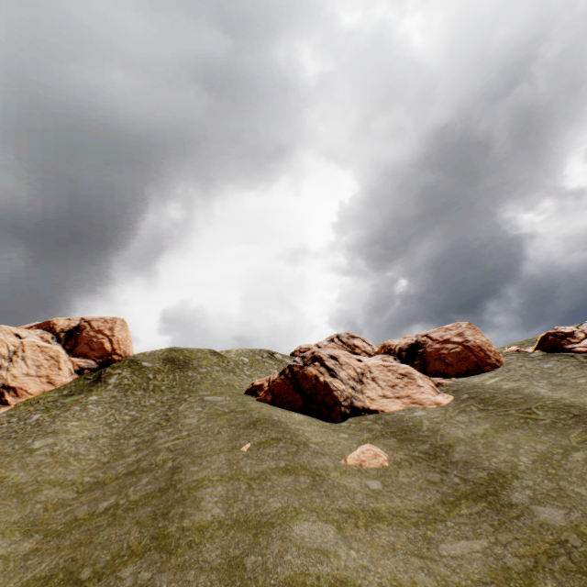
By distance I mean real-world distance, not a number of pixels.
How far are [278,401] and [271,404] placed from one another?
2.15 feet

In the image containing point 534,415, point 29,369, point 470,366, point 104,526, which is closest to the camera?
point 104,526

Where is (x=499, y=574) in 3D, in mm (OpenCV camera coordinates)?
(6396, 8733, 9117)

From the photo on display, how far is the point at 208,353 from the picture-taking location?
44.2 m

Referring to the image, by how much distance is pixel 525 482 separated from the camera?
1225cm

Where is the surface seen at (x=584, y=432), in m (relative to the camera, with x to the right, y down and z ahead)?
(14.42, 6.88, 14.53)

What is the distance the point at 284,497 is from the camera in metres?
12.8

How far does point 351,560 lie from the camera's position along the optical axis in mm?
9602

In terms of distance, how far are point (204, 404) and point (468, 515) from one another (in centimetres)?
2252

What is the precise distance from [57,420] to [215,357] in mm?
19865

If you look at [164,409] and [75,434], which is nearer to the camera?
[75,434]

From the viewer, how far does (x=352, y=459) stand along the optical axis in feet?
53.5

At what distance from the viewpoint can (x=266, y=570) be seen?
9.20 meters

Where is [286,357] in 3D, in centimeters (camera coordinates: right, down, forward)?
(-117, 1081, 4978)

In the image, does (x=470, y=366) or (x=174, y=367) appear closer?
(x=470, y=366)

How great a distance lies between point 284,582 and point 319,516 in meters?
3.25

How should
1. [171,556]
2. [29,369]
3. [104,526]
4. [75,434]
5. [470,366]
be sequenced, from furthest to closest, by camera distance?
[29,369] > [470,366] > [75,434] > [104,526] > [171,556]

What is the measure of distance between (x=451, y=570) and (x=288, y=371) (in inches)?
796

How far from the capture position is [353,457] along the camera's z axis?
16531 mm

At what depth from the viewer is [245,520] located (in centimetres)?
1162

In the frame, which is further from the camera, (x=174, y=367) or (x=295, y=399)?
(x=174, y=367)

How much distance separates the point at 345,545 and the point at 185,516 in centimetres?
654

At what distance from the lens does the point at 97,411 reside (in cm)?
2809
